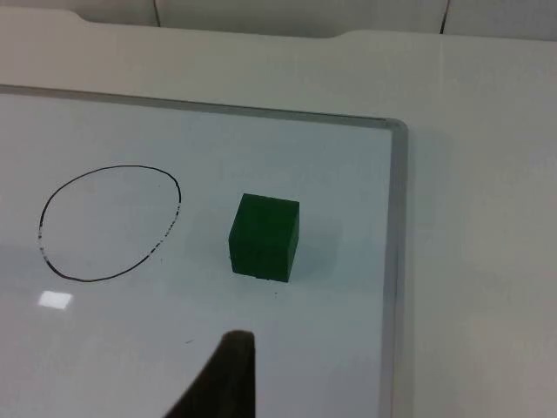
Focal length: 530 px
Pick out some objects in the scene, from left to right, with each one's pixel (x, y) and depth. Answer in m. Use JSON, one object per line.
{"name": "whiteboard", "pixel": [118, 286], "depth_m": 0.440}
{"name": "green cube", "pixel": [264, 235], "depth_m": 0.406}

